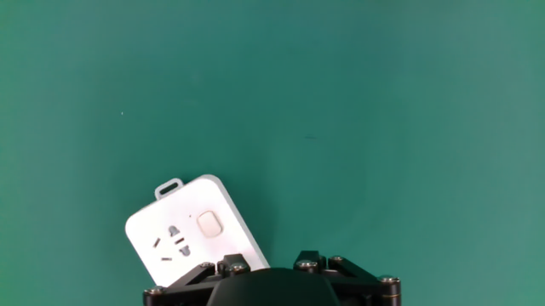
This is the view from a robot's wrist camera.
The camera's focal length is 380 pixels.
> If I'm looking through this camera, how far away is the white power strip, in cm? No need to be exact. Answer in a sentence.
I'd estimate 27 centimeters.
